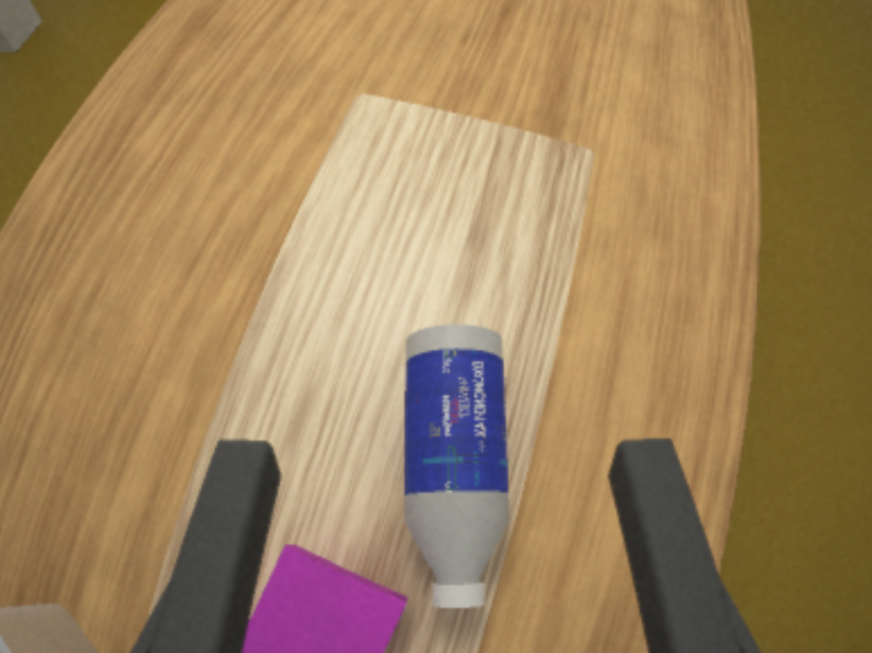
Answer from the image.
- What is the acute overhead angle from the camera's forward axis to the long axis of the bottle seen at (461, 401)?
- Approx. 4 degrees.
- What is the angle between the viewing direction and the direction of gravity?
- Approx. 21 degrees.
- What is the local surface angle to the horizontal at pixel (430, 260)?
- Approx. 0 degrees.
